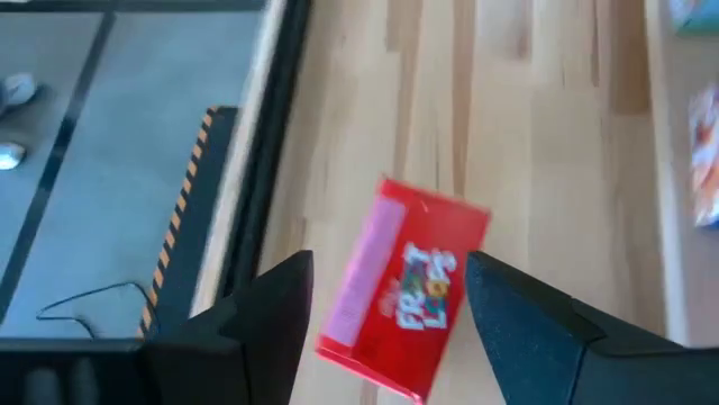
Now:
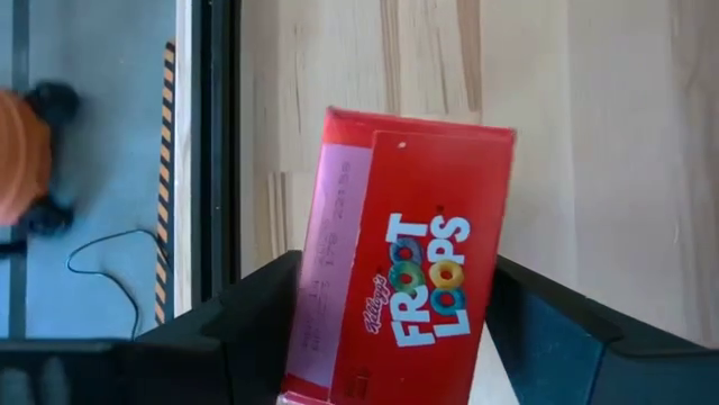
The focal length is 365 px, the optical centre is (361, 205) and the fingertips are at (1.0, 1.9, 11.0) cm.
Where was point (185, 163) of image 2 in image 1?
[229, 199]
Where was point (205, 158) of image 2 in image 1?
[247, 197]
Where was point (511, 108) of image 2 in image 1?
[488, 195]
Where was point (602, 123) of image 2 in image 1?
[554, 214]
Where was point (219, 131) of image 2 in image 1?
[262, 179]
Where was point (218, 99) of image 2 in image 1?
[265, 155]
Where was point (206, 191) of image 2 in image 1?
[242, 223]
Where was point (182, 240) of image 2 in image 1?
[213, 258]
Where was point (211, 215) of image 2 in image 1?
[243, 240]
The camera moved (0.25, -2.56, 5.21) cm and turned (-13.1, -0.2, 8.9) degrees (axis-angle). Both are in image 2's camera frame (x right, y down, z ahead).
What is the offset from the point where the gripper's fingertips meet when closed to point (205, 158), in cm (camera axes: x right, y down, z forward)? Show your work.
In image 1: (247, 197)
Lens distortion: small
Without the rotation = (247, 197) rotated by (13.1, 0.2, -8.9) degrees = (239, 130)
Shift in x = 239 − 205 = 34 px
Pixels from centre = 239 − 361 = -122 px
Depth = (focal length × move right − pixels from centre × move ahead) / shift = (365 × 0.25 − (-122) × 5.21) / 34 = (91.25 − (-635.62)) / 34 = 726.87 / 34 = 21.4 cm
Right of the camera ≈ -9.3 cm
Down from the camera ≈ -2.8 cm
From the fingertips = (right, down, depth) − fingertips = (-9.3, -2.8, 21.4) − (1.0, 1.9, 11.0) = (-10.3, -4.7, 10.4) cm
Between the fingers? no
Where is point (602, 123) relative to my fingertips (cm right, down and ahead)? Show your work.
In image 1: (554, 214)
Lens distortion: small
Without the rotation = (554, 214) rotated by (13.1, 0.2, -8.9) degrees = (554, 98)
Shift in x = 554 − 602 = -48 px
Pixels from centre = 554 − 361 = 193 px
Depth = (focal length × move right − pixels from centre × move ahead) / shift = (365 × 0.25 − 193 × 5.21) / (-48) = (91.25 − 1005.53) / (-48) = -914.28 / (-48) = 19.0 cm
Right of the camera ≈ 12.7 cm
Down from the camera ≈ -4.4 cm
From the fingertips = (right, down, depth) − fingertips = (12.7, -4.4, 19.0) − (1.0, 1.9, 11.0) = (11.7, -6.3, 8.0) cm
Between the fingers? no
